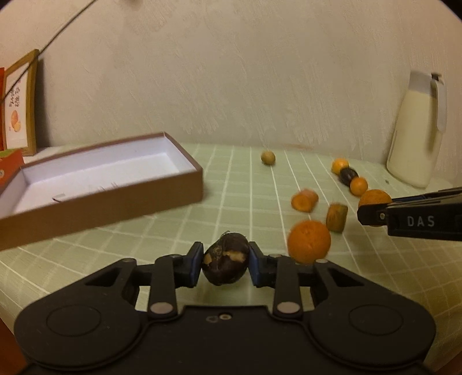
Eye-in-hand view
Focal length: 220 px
Estimate depth: the brown box near column 40, row 207. Don't use digits.
seventeen centimetres
Find the true width of the dark brown fruit near column 225, row 262. Don't use digits.
three centimetres
For my depth test, please say which of the dark brown fruit near column 225, row 262 and the large orange near column 308, row 240 is the farther object.
the large orange
